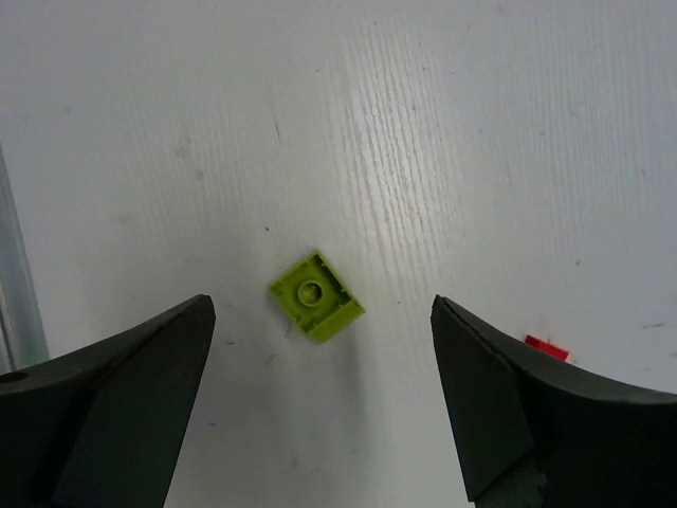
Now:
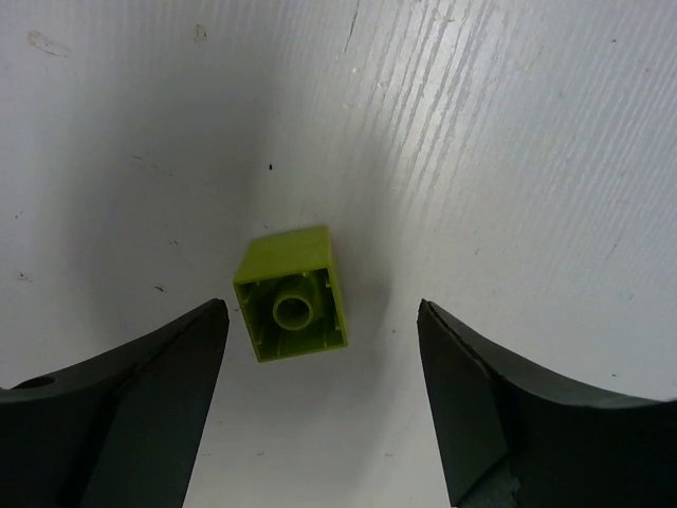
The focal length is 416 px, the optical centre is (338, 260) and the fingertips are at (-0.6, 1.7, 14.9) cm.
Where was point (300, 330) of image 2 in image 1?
[324, 307]
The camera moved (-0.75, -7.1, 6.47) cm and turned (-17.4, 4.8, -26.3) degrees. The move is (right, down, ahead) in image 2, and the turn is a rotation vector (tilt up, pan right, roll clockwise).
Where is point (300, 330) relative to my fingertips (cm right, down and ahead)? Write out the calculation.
In image 1: (324, 307)
Lens distortion: small
With the camera's turn undone = (324, 307) rotated by (17.4, -4.8, 26.3) degrees = (299, 164)
Shift in y = 164 − 330 = -166 px
Pixels from centre = 164 − 260 = -96 px
Depth = (focal length × move down − pixels from centre × move ahead) / shift = (416 × (-7.1) − (-96) × 6.47) / (-166) = (-2953.6 − (-621.12)) / (-166) = -2332.48 / (-166) = 14.1 cm
Right of the camera = (x − centre x) × depth / focal length = (300 − 338) × 14.1 / 416 = -1.3 cm
Down from the camera = (y − centre y) × depth / focal length = (330 − 260) × 14.1 / 416 = 2.4 cm
From the fingertips = (right, down, depth) − fingertips = (-1.3, 2.4, 14.1) − (-0.6, 1.7, 14.9) = (-0.7, 0.7, -0.8) cm
If I closed now, would that point be between the fingertips? yes
